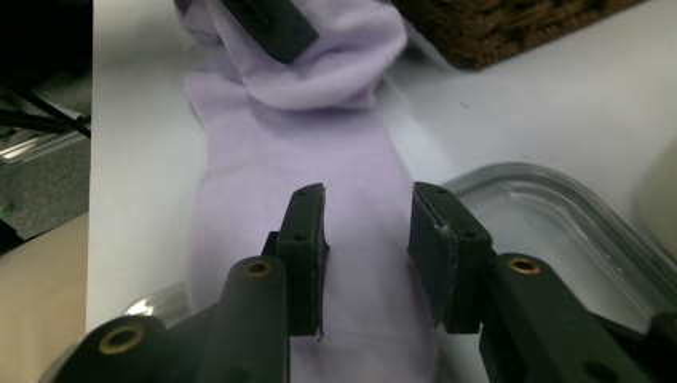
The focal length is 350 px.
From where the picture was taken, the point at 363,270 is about 12 cm away.
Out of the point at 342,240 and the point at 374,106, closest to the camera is the point at 342,240.
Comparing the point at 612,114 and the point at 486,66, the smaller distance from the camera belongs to the point at 612,114.
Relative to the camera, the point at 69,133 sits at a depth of 120 cm.
